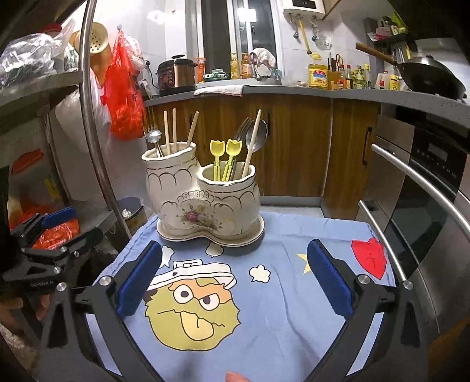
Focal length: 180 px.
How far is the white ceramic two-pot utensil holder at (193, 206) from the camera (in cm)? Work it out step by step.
Real span ≈ 15.3 cm
Edge pixels: (152, 204), (257, 185)
Apparent span = √((257 - 152)² + (204 - 185)²) = 107 px
Depth = focal length · real span / apparent span = 180 · 15.3 / 107 = 25.7 cm
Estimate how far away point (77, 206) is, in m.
0.50
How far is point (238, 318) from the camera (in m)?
0.18
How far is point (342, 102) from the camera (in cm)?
69.1
